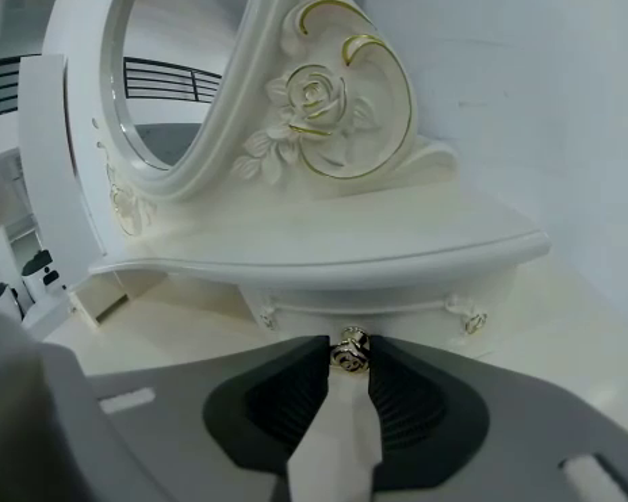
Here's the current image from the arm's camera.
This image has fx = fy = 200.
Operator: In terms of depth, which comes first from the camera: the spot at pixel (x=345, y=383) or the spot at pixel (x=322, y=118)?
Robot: the spot at pixel (x=345, y=383)
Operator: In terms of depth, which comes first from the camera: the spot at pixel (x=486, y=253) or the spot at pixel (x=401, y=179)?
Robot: the spot at pixel (x=486, y=253)
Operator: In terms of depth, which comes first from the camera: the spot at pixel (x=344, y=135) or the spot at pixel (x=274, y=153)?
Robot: the spot at pixel (x=344, y=135)
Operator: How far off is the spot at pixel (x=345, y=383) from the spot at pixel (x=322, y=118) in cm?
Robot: 21.7 centimeters
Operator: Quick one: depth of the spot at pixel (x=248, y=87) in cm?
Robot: 18.0 centimeters
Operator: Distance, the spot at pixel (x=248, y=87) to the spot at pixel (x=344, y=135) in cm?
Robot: 11.9 centimeters
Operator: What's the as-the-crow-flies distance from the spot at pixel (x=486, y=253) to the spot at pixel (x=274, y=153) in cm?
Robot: 21.9 centimeters
